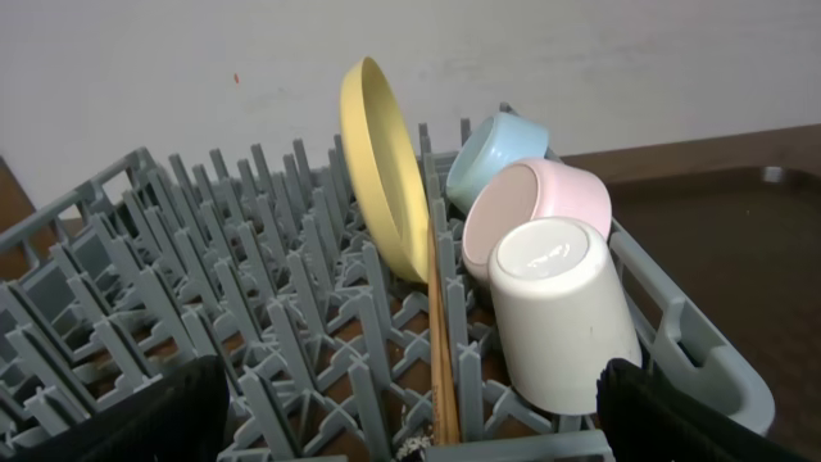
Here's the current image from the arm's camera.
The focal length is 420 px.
Operator: If the gripper is at the image centre, which way, right or left, must it move in the image to reach the cup seen at [562, 313]?
Robot: Right
Operator: Relative to the cup seen at [562, 313], is steering to the right a move away from or toward it?
Robot: Toward
